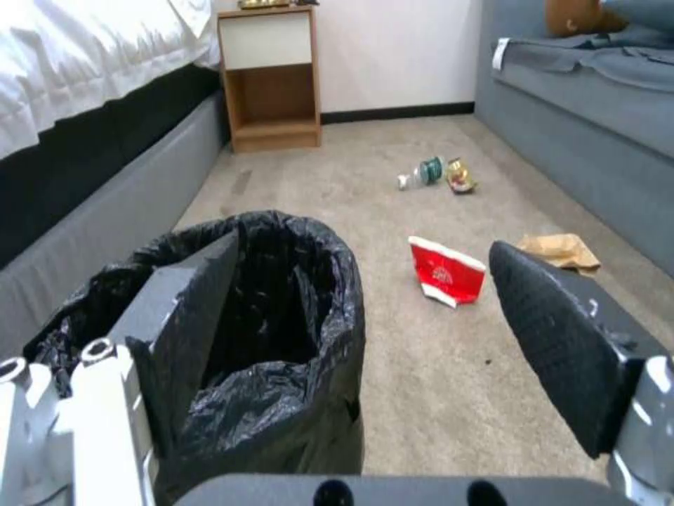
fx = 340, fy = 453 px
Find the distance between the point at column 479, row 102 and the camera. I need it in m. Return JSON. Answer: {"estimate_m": 1.705}
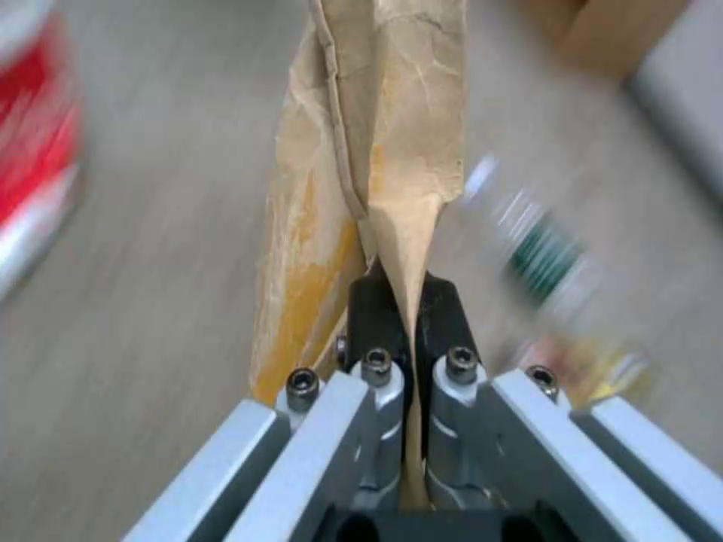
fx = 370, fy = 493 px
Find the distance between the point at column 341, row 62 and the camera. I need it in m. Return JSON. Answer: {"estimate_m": 0.136}
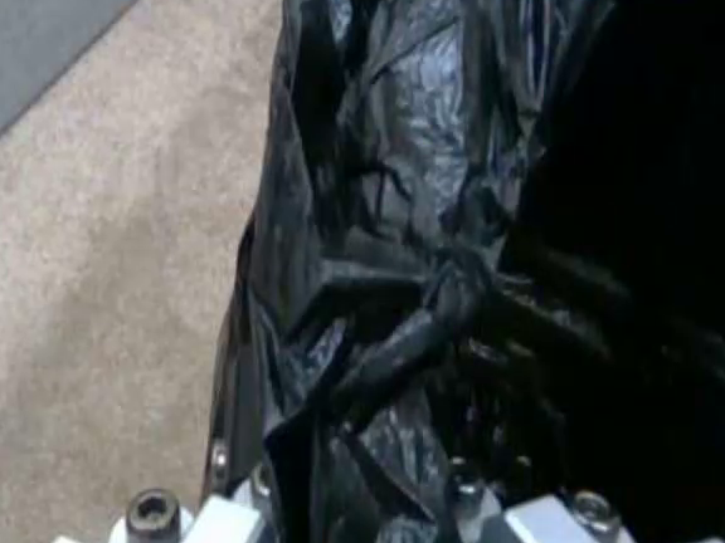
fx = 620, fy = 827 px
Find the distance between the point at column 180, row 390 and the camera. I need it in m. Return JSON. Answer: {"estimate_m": 0.448}
